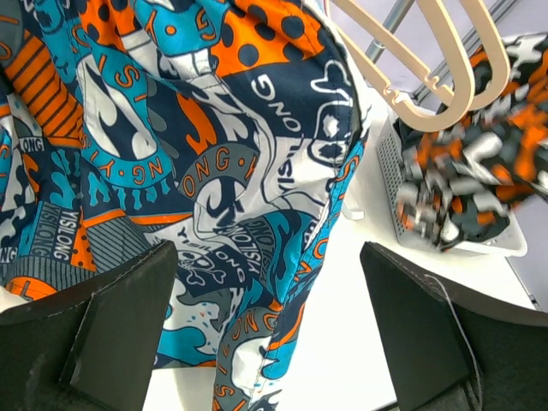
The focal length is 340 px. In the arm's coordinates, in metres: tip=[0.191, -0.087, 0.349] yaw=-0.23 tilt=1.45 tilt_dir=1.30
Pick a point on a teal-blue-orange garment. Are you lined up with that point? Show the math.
Teal-blue-orange garment: at (197, 154)
Spot straight below the gripper: (176, 361)
Gap right in the image ≈ -0.033 m, ignoring height (the point only appears right of the landing spot because of the viewpoint)
Gap up in the image ≈ 0.140 m
Image right, in the arm's axes = (cos(yaw), sin(yaw)) = (cos(-0.23), sin(-0.23)) = (0.974, -0.228)
Image up, in the arm's axes = (-sin(yaw), cos(yaw)) = (0.228, 0.974)
Move = gap right * image right + gap up * image up = -0.033 * (0.974, -0.228) + 0.140 * (0.228, 0.974) = (0.000, 0.144) m
Target = tip + move = (0.191, -0.087) + (0.000, 0.144) = (0.191, 0.057) m
Distance to move = sqrt(0.000^2 + 0.144^2) = 0.144 m
Lined up (within 0.02 m)? 0.144 >= 0.02, so no
